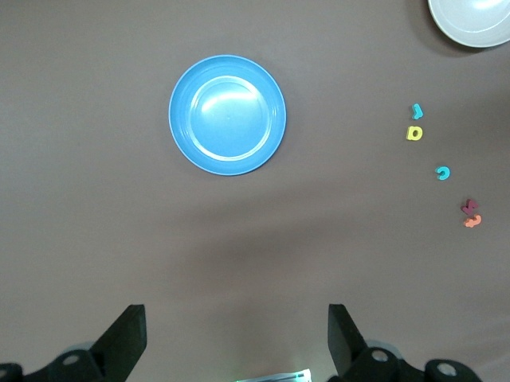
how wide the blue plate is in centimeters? 19.8
